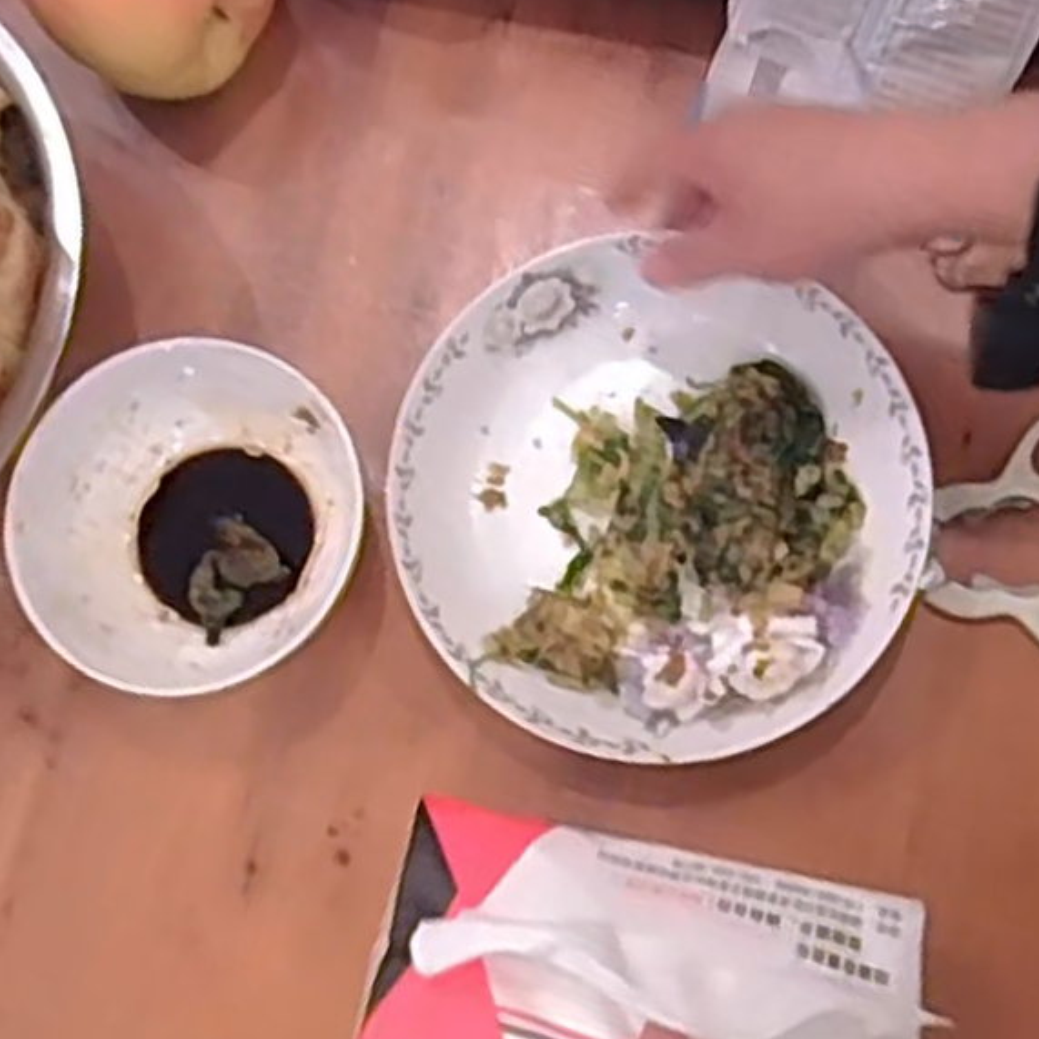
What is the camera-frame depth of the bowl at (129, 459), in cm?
51.4
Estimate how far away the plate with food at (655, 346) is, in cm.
51.5
